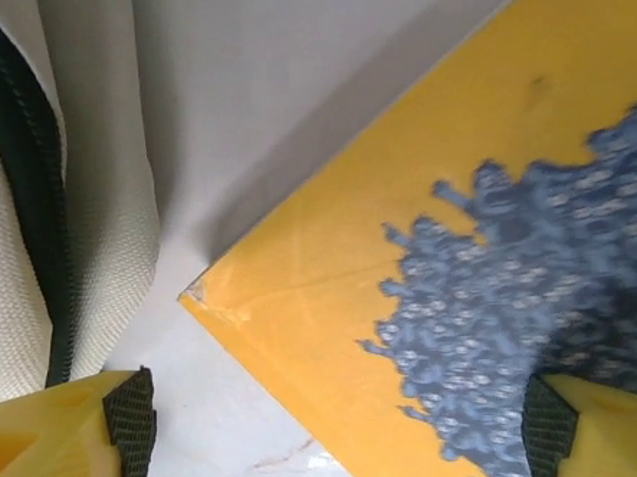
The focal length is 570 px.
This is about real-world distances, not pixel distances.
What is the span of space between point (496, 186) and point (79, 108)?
0.079 m

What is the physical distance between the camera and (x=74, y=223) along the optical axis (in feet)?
0.382

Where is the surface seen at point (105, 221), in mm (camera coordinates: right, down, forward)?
(-44, -4, 116)

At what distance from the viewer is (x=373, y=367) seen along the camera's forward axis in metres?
0.108

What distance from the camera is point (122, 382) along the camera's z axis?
0.086 m

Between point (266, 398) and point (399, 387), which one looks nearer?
point (399, 387)

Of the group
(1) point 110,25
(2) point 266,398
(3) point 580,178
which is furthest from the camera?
(2) point 266,398

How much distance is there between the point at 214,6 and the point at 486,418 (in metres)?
0.088

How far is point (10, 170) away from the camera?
0.319 feet

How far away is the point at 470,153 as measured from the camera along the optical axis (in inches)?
3.30

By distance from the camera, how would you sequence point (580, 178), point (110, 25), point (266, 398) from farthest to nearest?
point (266, 398)
point (110, 25)
point (580, 178)

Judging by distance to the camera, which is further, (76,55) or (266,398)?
(266,398)

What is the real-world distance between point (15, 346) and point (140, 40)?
6.1 cm

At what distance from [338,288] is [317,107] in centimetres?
3.3

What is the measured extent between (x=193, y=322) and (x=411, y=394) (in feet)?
0.193

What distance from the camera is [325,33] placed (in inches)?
3.57

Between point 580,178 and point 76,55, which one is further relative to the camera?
point 76,55

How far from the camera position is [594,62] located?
7.2cm

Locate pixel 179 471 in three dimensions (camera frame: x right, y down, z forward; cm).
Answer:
(-4.3, 7.1, 17.9)

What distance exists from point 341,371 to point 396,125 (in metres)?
0.051

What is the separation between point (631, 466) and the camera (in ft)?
0.211

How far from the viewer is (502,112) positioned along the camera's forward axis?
0.261 ft

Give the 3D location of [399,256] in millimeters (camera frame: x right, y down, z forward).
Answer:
(14, 3, 96)
